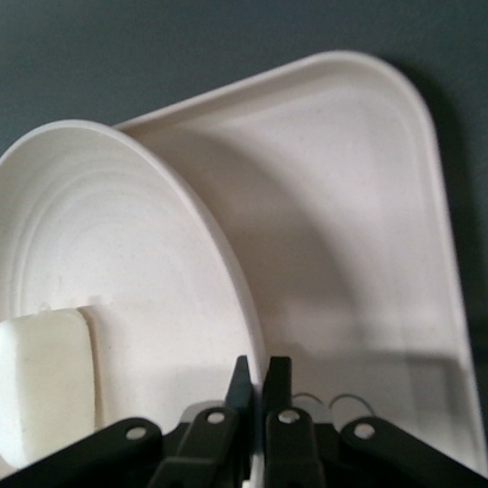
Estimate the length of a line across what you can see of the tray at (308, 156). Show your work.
Actual size ≈ 14.7 cm
Edge pixels: (247, 79), (483, 436)
Apparent size = √((483 − 247)² + (436 − 79)²) = 428 px
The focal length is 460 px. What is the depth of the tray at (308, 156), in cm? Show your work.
Depth = focal length × actual size ÷ apparent size = 460 × 14.7 ÷ 428 = 15.8 cm
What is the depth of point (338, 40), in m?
0.156
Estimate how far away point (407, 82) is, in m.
0.142
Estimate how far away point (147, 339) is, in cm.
20.6
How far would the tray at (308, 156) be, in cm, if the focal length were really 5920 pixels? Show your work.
Depth = focal length × actual size ÷ apparent size = 5920 × 14.7 ÷ 428 = 203.3 cm
